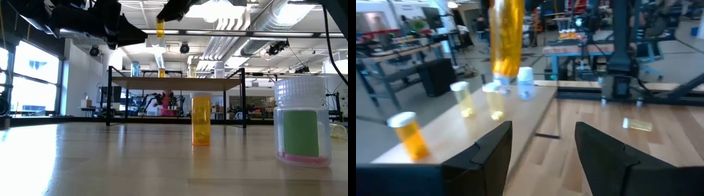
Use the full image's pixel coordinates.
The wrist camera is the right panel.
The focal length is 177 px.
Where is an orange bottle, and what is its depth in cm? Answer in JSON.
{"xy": [410, 135], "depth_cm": 22.8}
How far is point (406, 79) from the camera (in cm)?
336.1
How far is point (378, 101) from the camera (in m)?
3.261
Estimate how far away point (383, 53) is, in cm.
287.4
